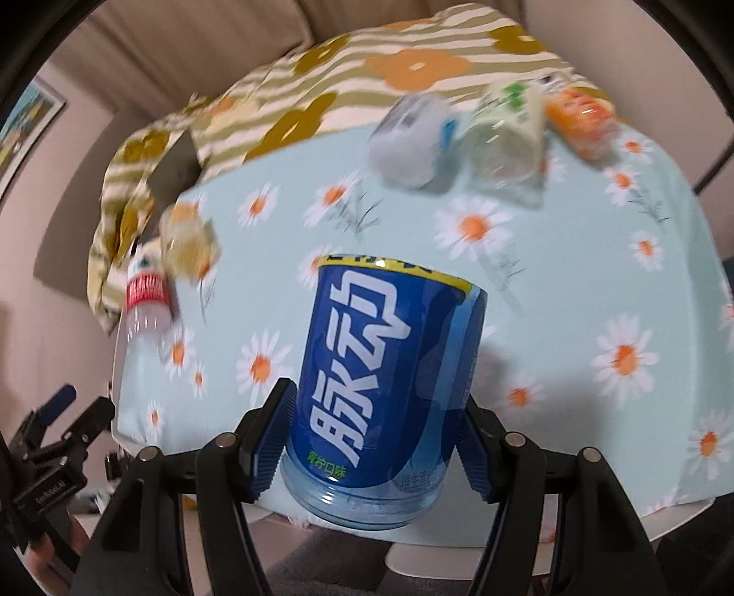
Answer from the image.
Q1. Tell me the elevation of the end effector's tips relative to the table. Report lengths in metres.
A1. 0.063

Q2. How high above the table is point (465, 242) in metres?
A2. 0.000

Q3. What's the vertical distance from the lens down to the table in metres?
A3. 0.191

